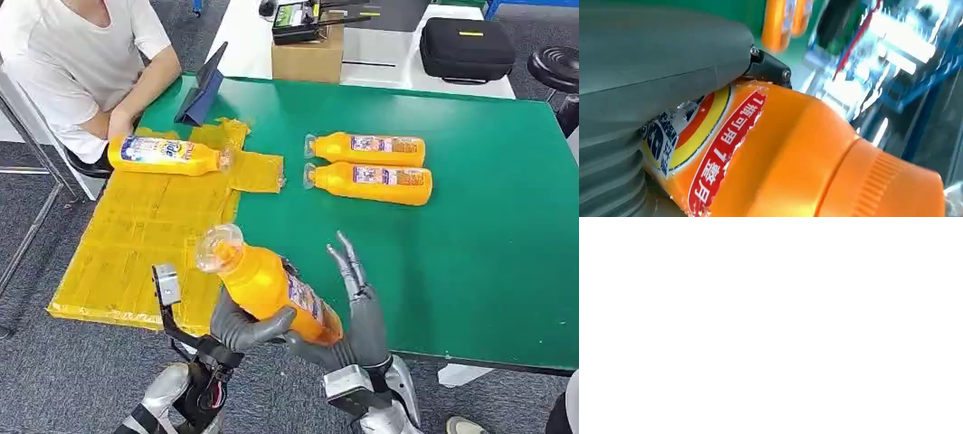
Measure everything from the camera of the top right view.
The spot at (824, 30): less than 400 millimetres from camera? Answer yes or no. No
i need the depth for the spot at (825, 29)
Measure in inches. 39 inches
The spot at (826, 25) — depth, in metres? 0.99 metres
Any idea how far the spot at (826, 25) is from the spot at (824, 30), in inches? 1 inch
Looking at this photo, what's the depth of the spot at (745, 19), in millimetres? 487 millimetres
